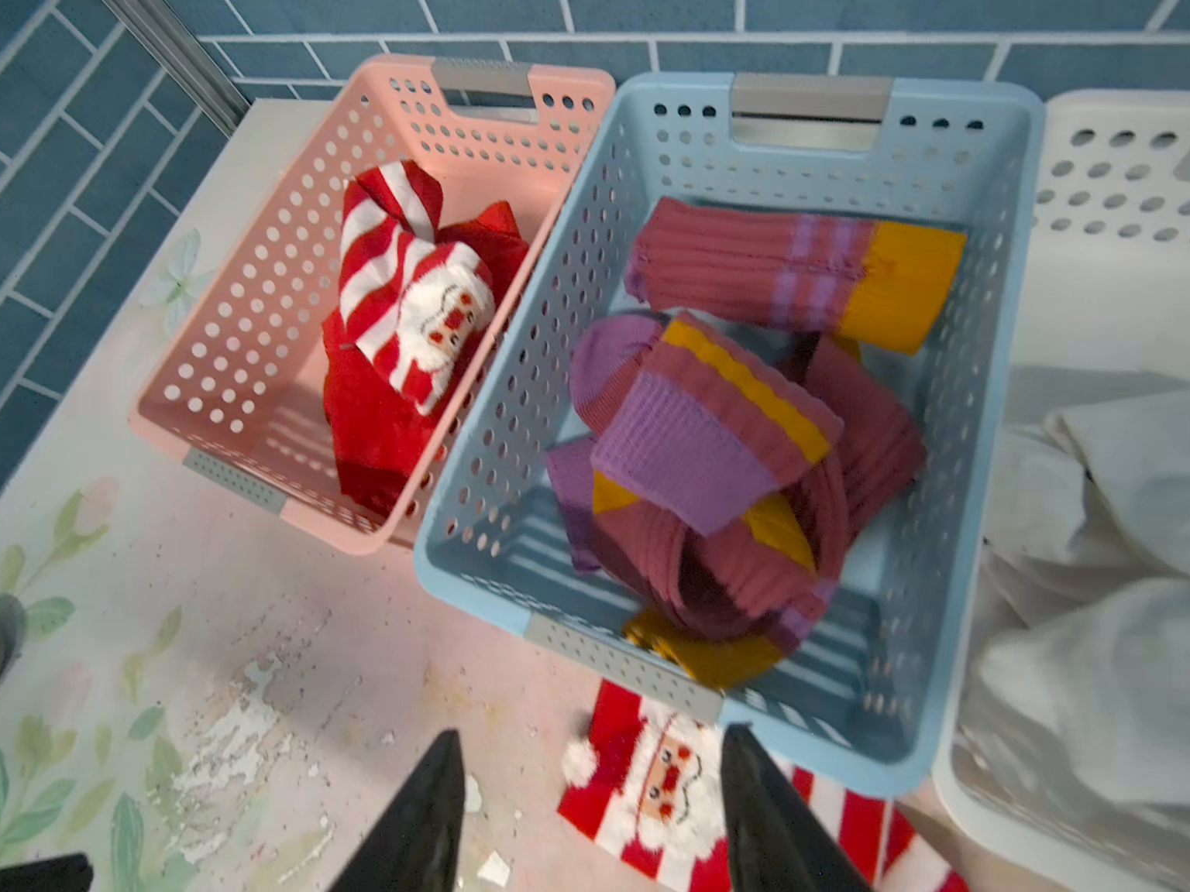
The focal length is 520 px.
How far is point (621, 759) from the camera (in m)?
0.262
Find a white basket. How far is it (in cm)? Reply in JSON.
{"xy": [1168, 267], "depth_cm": 27.9}
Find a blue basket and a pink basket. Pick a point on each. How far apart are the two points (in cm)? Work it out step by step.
Blue basket: pixel (847, 709), depth ≈ 24.9 cm
Pink basket: pixel (228, 409), depth ≈ 36.1 cm
Difference in the image plane ≈ 39.6 cm
Depth difference = 36.1 − 24.9 = 11.2 cm
Total distance = √(difference in the image plane² + depth difference²) = √(39.6² + 11.2²) = 41.2 cm
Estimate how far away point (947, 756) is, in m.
0.170
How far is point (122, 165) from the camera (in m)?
0.517
